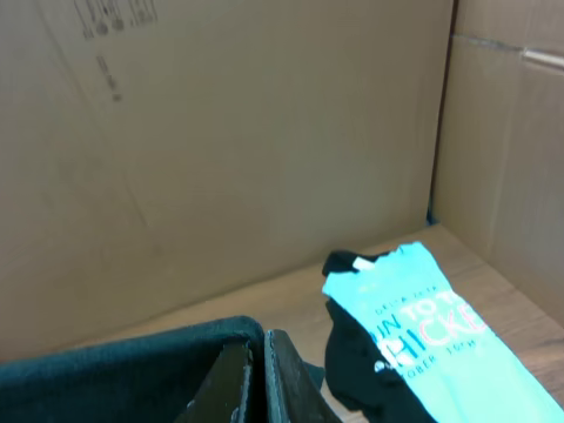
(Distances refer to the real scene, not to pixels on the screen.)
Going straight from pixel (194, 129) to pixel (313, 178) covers 27.7 centimetres.
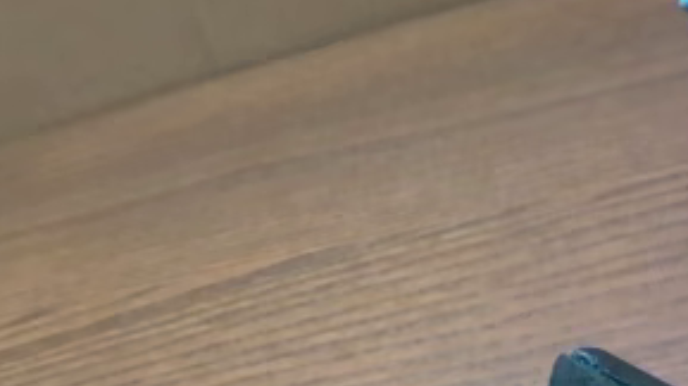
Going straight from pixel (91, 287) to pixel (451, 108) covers 24.4 centimetres.
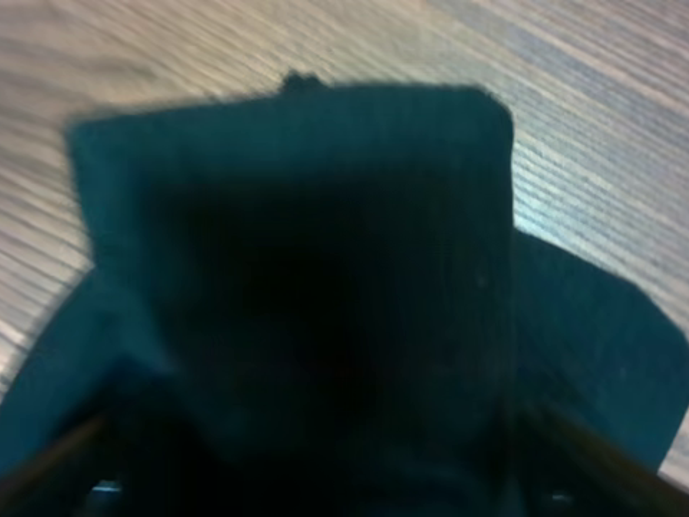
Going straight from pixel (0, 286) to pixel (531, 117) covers 22.6 centimetres.
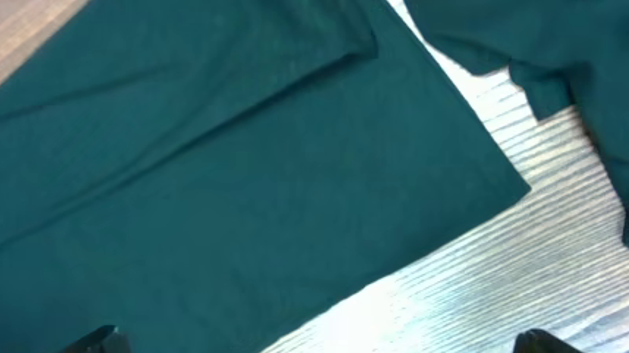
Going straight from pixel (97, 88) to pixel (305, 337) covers 25.8 centimetres.
